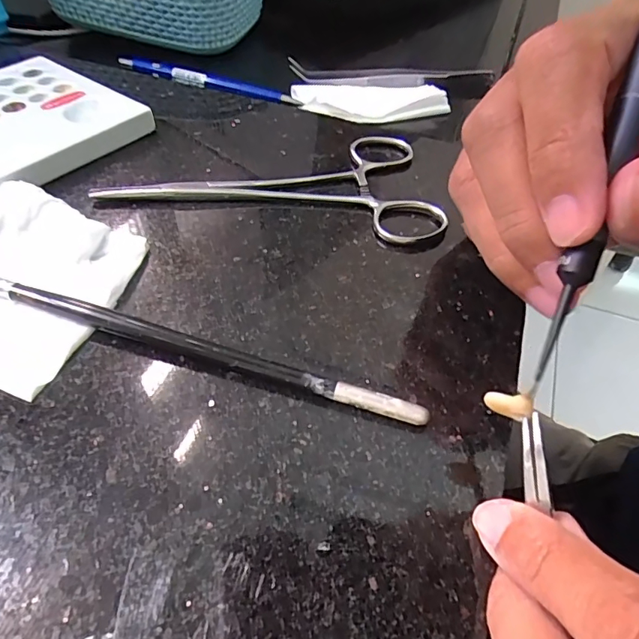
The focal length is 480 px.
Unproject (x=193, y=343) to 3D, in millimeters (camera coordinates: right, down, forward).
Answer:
(-40, 8, 152)

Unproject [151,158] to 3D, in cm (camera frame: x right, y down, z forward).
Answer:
(-8.0, -7.7, 22.8)

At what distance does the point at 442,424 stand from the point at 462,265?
7.2 centimetres

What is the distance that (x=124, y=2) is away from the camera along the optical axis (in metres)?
0.33

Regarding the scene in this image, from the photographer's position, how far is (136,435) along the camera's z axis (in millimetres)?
136

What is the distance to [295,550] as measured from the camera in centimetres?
11.9

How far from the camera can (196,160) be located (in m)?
0.23

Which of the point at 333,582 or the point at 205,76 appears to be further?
the point at 205,76

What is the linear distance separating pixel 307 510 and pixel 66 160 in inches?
7.29

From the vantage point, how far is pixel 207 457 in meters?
0.13

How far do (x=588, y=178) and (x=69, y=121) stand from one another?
228 mm

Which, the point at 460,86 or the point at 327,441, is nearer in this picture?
the point at 327,441

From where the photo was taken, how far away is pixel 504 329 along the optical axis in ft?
0.55

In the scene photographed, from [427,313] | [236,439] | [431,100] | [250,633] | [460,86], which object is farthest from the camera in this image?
[460,86]

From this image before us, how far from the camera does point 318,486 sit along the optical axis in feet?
0.43

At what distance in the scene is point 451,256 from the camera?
19.2cm

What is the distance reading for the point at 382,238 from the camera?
0.20 meters

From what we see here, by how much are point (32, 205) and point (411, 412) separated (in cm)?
16.0

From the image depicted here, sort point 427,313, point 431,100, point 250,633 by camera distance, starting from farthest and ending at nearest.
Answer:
point 431,100 → point 427,313 → point 250,633

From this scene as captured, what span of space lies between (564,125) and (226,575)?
5.20 inches

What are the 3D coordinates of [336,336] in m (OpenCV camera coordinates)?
(0.006, 0.006, 0.163)

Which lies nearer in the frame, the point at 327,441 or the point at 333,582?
the point at 333,582

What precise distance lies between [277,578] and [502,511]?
57mm
